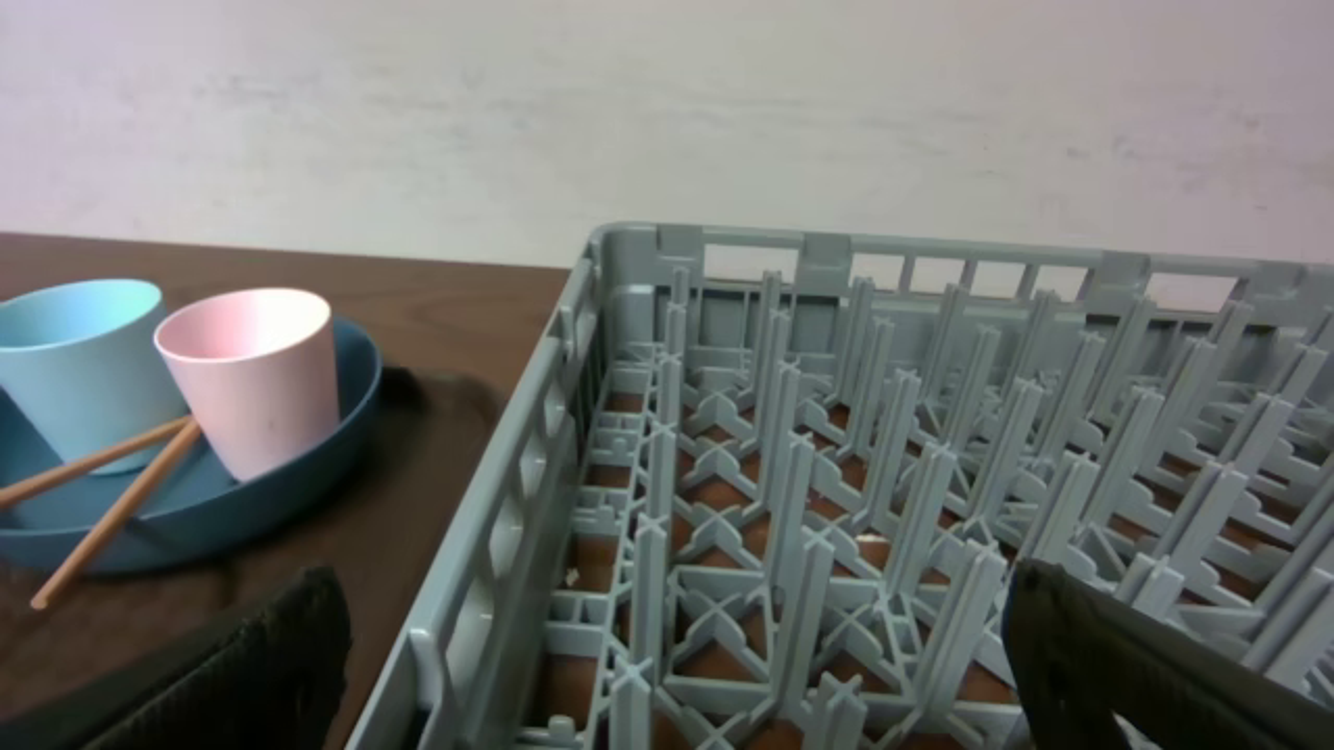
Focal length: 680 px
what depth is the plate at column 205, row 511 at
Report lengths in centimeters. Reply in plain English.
Roughly 27.8 cm.
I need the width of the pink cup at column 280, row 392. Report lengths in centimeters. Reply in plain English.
It measures about 6.9 cm.
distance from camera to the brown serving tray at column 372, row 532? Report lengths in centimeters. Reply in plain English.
It's roughly 32.7 cm from the lens.
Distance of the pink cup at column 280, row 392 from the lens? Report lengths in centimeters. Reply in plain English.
Looks like 30.5 cm.
